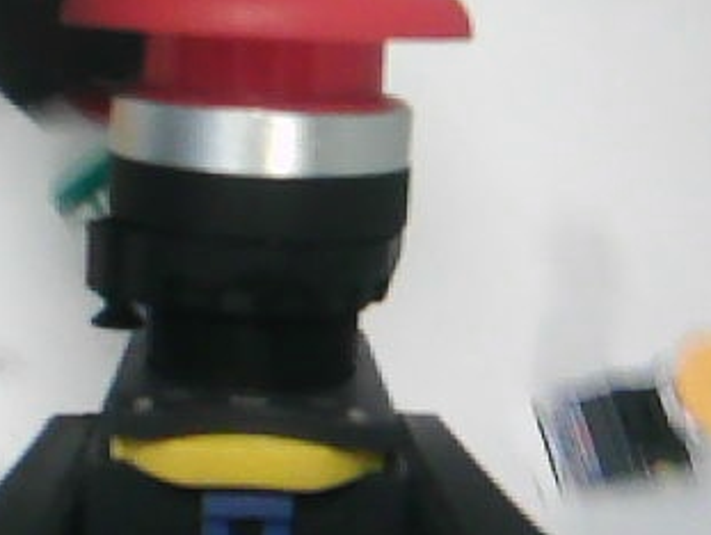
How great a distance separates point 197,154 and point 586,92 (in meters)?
0.473

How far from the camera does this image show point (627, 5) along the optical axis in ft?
1.894

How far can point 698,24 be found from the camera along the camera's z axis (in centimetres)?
59.9

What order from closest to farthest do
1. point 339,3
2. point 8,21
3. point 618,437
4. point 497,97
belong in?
point 339,3 → point 8,21 → point 618,437 → point 497,97

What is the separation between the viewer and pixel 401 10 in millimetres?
91

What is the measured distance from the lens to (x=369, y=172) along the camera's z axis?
0.092 meters

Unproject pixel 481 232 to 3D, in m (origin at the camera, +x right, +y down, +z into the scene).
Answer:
(0.052, -0.015, 0.473)

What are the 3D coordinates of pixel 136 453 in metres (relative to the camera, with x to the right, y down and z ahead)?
(-0.018, 0.015, 0.090)

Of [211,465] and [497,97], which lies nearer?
[211,465]

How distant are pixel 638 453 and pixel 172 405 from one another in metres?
0.343

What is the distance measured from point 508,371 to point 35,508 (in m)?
0.370

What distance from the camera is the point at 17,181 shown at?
0.377 metres

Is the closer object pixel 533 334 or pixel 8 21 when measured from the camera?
pixel 8 21

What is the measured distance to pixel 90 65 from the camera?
0.141m

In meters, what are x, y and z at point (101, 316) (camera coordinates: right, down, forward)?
(-0.025, 0.005, 0.111)

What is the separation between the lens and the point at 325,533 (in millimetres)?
94

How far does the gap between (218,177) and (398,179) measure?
0.017 meters

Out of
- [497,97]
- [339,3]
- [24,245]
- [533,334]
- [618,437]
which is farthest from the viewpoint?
[497,97]

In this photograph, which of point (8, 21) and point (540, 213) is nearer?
point (8, 21)

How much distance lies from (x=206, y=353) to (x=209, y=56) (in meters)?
0.025

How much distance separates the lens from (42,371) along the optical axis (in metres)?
0.354

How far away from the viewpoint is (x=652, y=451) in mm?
406

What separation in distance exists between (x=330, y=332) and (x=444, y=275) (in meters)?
0.359
